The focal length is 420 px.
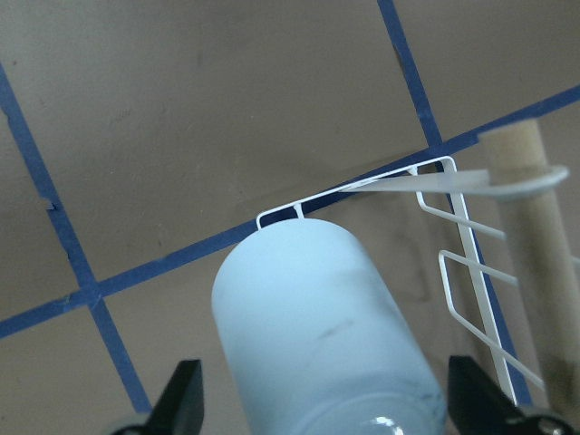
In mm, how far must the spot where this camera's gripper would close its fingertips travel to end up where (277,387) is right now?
36

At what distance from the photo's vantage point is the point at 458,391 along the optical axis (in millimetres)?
138

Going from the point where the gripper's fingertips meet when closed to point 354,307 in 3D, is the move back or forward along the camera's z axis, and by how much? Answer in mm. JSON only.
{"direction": "back", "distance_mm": 20}

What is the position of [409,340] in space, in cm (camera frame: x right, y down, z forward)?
(3.9, 4.1, 14.2)

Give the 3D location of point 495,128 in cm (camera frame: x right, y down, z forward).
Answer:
(13.7, -6.0, 28.3)

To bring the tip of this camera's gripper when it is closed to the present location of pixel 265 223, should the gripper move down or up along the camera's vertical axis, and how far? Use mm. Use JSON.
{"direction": "up", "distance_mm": 54}

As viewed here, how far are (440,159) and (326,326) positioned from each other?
184mm

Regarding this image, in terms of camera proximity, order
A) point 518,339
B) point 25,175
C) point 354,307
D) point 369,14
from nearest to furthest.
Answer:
point 354,307 → point 25,175 → point 369,14 → point 518,339

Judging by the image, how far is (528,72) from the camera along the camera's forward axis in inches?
11.23

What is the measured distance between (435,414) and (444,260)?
16.8 cm

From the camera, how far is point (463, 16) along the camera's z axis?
27.8 cm

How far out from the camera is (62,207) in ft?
0.826

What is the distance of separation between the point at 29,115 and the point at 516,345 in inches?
13.64

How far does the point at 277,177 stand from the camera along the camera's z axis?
0.876ft

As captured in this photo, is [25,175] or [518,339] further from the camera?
[518,339]

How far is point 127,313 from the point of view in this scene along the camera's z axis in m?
0.259

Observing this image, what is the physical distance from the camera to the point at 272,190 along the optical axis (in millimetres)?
267

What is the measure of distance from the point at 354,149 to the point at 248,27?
101 millimetres

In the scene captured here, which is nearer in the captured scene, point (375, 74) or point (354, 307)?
point (354, 307)

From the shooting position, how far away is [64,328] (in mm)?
255

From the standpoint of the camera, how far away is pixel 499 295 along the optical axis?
28.7 cm

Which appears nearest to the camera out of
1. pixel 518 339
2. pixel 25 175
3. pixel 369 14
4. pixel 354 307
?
pixel 354 307

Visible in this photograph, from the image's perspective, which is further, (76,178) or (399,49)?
(399,49)

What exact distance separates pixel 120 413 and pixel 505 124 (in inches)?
12.28

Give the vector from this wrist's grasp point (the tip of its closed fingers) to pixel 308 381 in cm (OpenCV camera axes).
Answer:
(-0.7, -0.9, -3.6)

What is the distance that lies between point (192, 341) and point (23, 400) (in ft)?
0.349

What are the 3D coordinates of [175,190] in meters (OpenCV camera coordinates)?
(-0.072, -0.017, 0.260)
